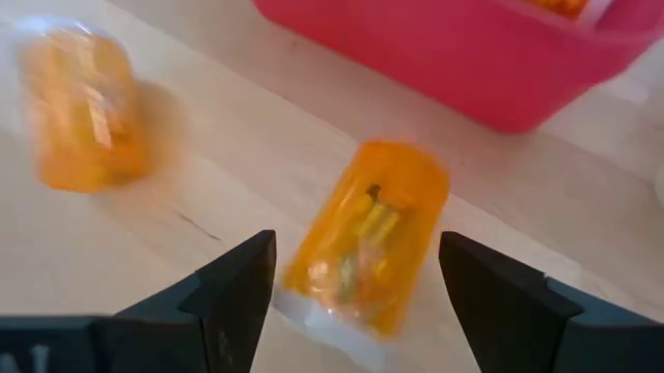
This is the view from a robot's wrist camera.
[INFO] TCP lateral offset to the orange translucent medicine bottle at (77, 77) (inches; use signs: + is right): -4.8
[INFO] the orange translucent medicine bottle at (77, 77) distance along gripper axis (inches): 2.2
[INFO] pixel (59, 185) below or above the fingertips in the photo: above
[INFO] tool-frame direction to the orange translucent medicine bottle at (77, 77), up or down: up
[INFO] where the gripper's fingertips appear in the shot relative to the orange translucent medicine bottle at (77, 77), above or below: below
